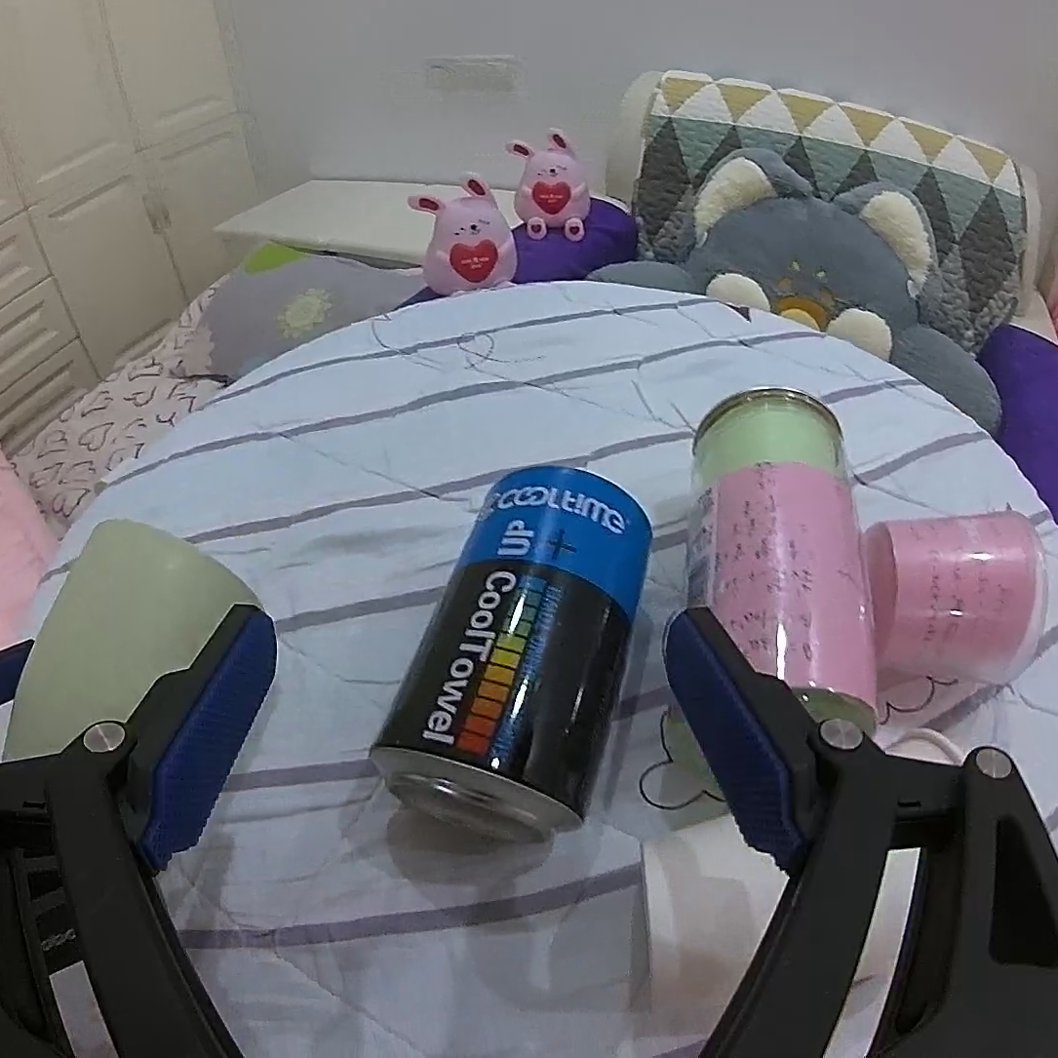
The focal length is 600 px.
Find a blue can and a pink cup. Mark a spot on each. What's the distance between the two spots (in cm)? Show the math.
Blue can: pixel (498, 721), depth ≈ 13.7 cm
Pink cup: pixel (959, 589), depth ≈ 14.7 cm
Difference across the image ≈ 15.7 cm
Depth difference = 14.7 − 13.7 = 1.0 cm
Total distance = √(difference across the image² + depth difference²) = √(15.7² + 1.0²) = 15.7 cm
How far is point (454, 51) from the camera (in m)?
1.131
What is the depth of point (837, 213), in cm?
65.0
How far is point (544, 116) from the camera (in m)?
1.128
